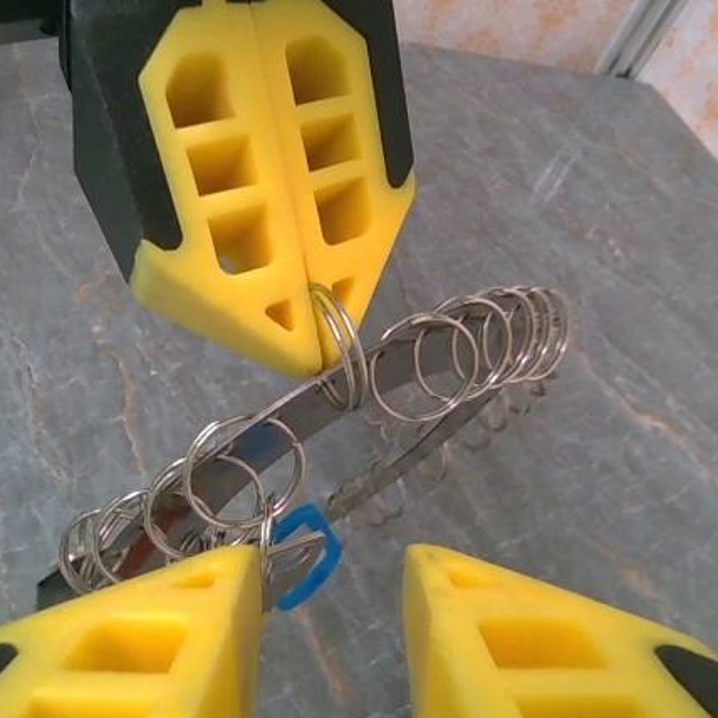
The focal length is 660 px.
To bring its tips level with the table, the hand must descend 19.4 cm.
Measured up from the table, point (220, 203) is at 21.5 cm.
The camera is 28.5 cm above the table.
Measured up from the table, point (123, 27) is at 23.4 cm.
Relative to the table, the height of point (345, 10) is 23.8 cm.
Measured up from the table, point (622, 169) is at 0.0 cm.
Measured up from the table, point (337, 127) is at 22.1 cm.
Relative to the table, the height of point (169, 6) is 23.7 cm.
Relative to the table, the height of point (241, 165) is 21.6 cm.
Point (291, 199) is 21.4 cm above the table.
